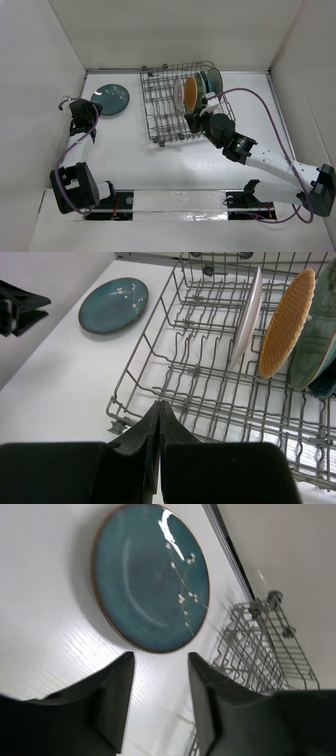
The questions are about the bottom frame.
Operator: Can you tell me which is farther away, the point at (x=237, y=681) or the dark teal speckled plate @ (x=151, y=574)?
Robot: the point at (x=237, y=681)
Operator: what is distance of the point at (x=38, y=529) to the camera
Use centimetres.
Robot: 22.9 centimetres
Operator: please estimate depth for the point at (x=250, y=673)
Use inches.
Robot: 16.6 inches
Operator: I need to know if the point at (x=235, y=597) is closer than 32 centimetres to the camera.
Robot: no
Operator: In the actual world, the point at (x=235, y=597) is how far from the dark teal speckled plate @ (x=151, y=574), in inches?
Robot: 9.8 inches
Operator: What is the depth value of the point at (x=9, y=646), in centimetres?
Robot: 20.9 centimetres
